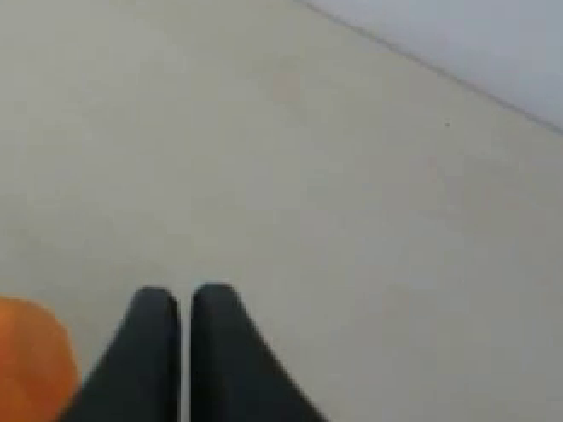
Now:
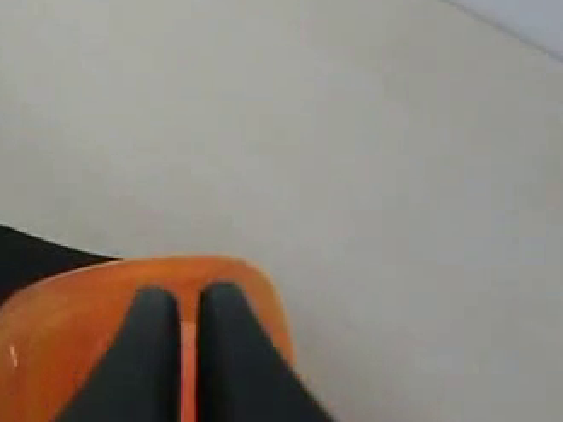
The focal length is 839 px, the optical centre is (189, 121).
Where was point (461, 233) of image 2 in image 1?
[347, 249]
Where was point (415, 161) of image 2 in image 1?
[302, 178]
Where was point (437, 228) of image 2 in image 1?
[324, 244]
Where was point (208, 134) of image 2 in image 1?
[94, 154]
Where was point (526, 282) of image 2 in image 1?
[410, 296]
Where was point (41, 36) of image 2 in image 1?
out of view
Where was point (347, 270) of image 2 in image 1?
[235, 290]
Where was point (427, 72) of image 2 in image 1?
[312, 91]
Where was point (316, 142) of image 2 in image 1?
[204, 161]
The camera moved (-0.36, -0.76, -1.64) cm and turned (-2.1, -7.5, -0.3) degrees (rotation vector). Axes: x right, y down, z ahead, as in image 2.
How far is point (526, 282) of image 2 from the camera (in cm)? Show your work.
Same point in image 1: (410, 296)
Lens distortion: small
Corrected for the turn = (410, 296) rotated by (2.1, 7.5, 0.3) degrees = (529, 273)
Shift in y = 273 - 282 = -9 px, too small to triangulate
Estimated depth ≈ 46.9 cm
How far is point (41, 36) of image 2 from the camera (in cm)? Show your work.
Same point in image 1: out of view, so can't triangulate
Estimated depth ≈ 74.4 cm
